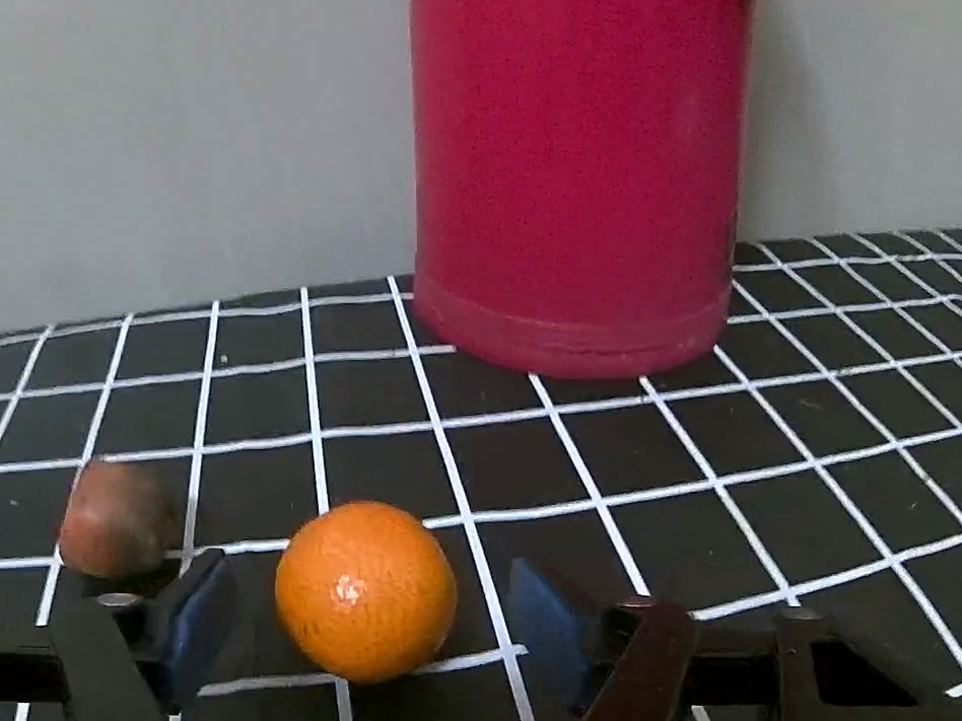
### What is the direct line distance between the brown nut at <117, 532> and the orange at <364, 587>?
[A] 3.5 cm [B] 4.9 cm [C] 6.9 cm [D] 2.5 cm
C

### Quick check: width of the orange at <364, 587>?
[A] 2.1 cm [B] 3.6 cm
B

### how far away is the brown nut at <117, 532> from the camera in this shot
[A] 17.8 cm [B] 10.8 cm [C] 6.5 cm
A

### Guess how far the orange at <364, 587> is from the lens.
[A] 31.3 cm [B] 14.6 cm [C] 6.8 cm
B

